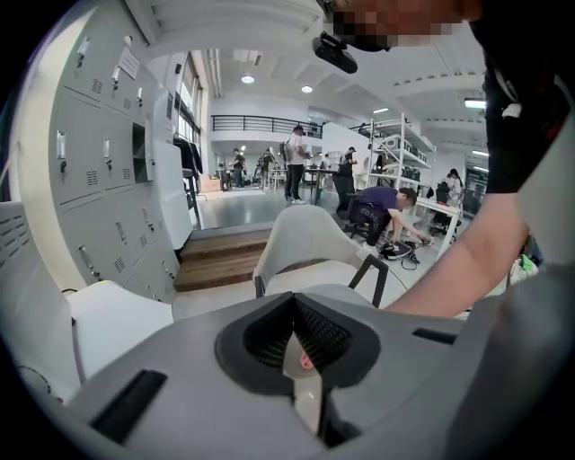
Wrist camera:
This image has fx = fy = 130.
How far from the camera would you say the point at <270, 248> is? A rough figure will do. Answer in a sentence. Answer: I'd say 53 centimetres.
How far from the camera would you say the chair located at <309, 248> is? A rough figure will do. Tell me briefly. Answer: Roughly 65 centimetres from the viewpoint.
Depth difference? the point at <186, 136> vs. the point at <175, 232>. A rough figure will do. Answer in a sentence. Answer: The point at <186, 136> is farther by 180 centimetres.
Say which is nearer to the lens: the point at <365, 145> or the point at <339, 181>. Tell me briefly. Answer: The point at <339, 181>, it seems.
